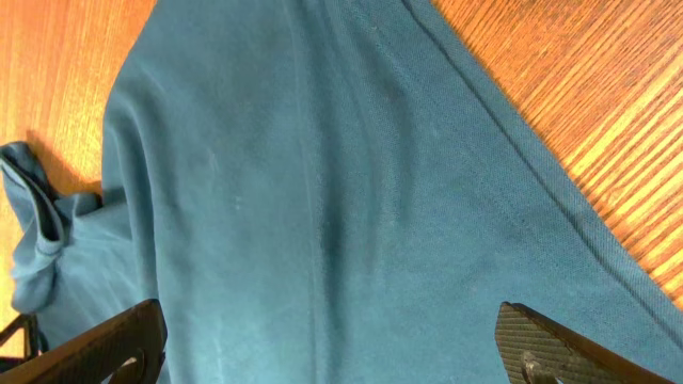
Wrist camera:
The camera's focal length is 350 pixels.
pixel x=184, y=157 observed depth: 27 cm.
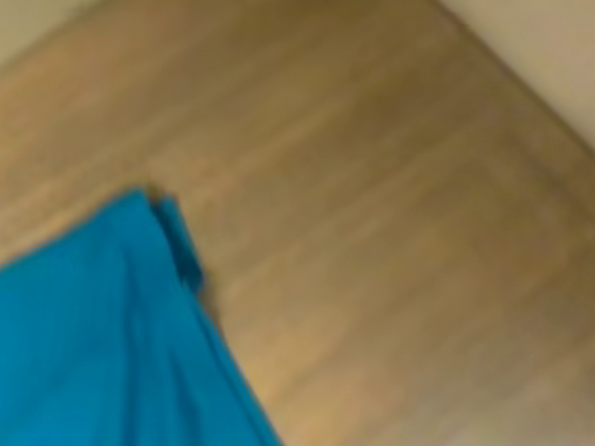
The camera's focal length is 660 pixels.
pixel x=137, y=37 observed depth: 53 cm.
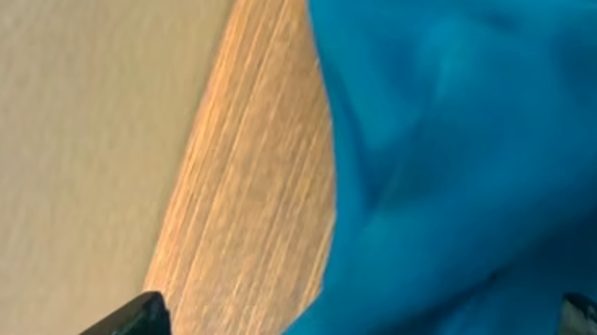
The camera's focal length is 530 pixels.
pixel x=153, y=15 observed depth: 23 cm.
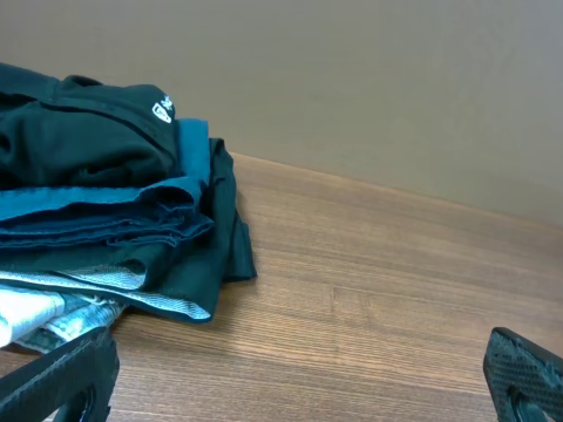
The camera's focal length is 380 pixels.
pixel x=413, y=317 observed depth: 37 cm.
